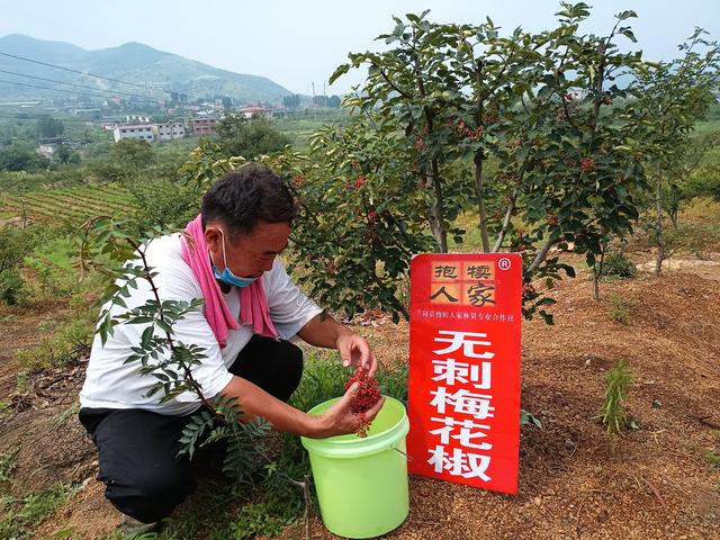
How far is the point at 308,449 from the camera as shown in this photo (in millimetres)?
1825

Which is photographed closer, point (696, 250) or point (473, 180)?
point (473, 180)

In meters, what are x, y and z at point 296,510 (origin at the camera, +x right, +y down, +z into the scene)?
(-0.25, 0.94, 2.04)

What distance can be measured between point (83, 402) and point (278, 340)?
87 centimetres

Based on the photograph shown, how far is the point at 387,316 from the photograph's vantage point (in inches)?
192

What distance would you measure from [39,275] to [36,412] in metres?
5.69

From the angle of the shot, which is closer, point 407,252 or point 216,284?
point 216,284

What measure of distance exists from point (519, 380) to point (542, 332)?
2.13 meters

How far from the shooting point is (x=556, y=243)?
2.38m

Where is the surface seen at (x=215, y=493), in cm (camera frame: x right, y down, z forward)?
(-63, 98, 228)

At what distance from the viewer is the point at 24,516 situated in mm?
2389

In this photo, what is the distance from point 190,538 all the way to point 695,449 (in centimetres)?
222

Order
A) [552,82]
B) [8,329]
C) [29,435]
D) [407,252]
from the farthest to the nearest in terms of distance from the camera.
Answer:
[8,329], [29,435], [407,252], [552,82]

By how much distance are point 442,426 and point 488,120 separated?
1254 mm

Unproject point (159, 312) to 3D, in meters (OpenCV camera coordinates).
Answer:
(-0.59, 0.12, 1.53)

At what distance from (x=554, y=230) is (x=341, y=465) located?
48.9 inches

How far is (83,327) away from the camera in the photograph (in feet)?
14.8

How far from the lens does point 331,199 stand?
2137mm

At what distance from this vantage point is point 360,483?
5.83ft

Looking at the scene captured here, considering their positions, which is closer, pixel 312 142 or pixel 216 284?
pixel 216 284

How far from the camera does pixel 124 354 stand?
2.00 metres

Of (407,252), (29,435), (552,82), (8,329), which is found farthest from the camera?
(8,329)

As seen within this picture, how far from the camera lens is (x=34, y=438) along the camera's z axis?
9.81 ft
